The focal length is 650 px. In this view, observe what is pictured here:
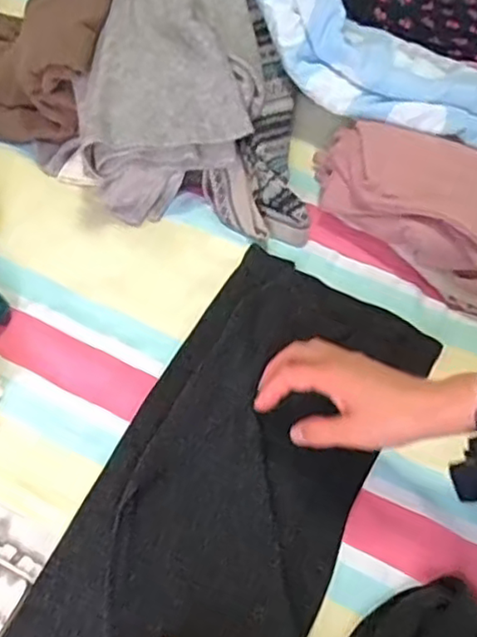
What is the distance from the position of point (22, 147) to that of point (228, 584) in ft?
1.760

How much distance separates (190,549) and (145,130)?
40.9 cm

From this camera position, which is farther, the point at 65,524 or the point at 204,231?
the point at 204,231

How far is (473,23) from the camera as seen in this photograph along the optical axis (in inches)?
32.99

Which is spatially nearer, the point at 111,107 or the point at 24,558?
the point at 24,558

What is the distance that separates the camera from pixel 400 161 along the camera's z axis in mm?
680

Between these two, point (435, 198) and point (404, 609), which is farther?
point (435, 198)

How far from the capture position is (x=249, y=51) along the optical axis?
2.391ft

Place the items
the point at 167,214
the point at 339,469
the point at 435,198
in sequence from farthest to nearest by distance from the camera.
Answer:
the point at 167,214, the point at 435,198, the point at 339,469

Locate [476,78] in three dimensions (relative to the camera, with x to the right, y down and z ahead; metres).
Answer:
(0.253, -0.253, 0.724)

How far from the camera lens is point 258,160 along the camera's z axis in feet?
2.331

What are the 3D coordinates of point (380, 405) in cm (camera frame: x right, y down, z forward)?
(10.3, 6.3, 47.0)

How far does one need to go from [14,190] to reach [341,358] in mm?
430

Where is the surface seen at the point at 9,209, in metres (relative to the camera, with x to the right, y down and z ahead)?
(-0.249, -0.118, 0.704)

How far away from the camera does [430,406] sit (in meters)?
0.458

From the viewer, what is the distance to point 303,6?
75.5 centimetres

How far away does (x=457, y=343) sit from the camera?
64.0cm

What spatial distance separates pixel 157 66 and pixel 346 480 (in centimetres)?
45.2

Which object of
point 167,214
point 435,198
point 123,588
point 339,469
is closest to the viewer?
point 123,588

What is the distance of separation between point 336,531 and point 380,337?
0.691 feet

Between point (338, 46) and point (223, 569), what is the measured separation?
1.903 ft

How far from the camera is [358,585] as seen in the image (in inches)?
19.56

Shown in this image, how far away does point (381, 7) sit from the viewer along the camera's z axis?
0.892 metres
